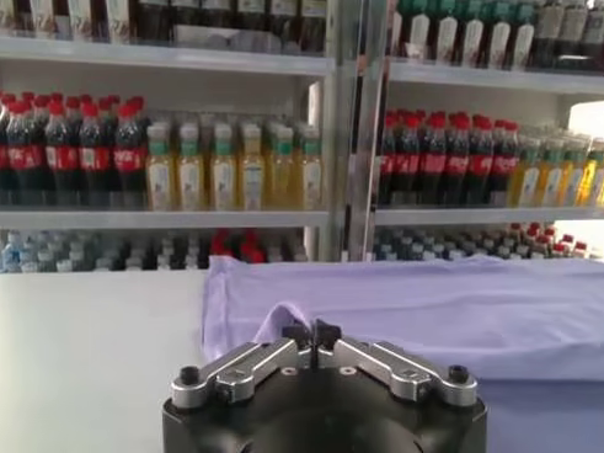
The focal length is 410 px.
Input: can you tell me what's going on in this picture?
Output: a robot gripper is pinching a bit of lavender cloth on a white table, with shelves full of bottled drinks behind it.
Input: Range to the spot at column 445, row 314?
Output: 0.397 m
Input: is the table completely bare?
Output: no, it isn't
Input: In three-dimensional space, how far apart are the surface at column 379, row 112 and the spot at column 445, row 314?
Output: 0.599 m
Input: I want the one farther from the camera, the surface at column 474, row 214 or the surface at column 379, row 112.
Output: the surface at column 474, row 214
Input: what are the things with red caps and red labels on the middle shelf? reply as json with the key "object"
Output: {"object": "bottles of dark soda"}
